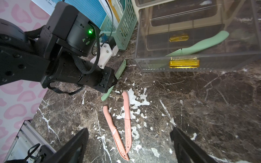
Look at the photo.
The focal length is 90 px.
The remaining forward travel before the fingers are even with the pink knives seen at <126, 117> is 0.153 m.
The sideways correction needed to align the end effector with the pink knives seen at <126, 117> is 0.010 m to the left.
